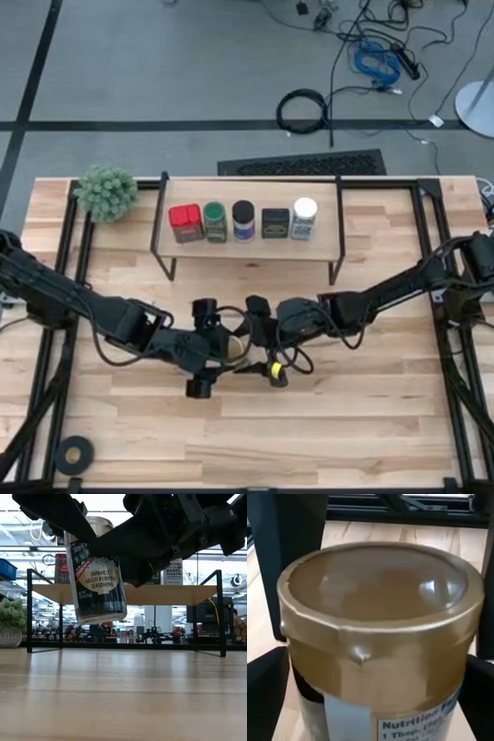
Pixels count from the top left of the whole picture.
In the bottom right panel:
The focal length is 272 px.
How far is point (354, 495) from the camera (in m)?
0.504
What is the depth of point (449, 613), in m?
0.061
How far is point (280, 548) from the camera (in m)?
0.089
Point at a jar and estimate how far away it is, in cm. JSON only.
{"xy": [382, 629], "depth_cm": 5.7}
